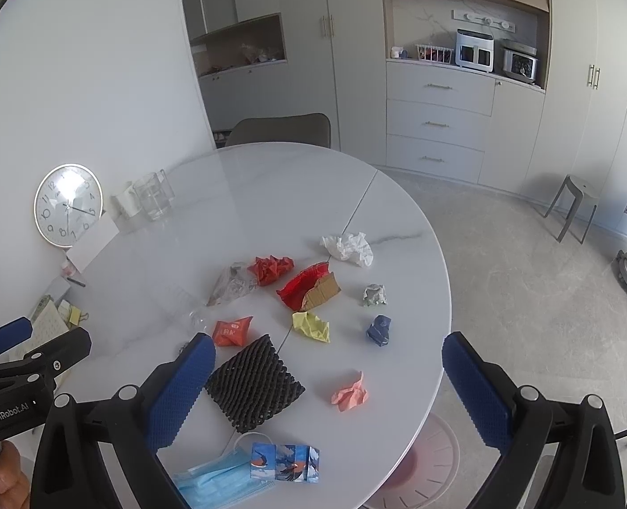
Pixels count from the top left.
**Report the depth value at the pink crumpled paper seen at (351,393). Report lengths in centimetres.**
Approximately 32.2 centimetres.

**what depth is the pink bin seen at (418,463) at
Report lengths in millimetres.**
Approximately 541 millimetres.

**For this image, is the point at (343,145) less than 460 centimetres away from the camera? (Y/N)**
Y.

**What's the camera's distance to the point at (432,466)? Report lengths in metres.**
Approximately 0.471 metres.

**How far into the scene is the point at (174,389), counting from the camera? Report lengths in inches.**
Approximately 3.1 inches.

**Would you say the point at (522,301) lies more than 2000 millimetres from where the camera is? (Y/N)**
N.

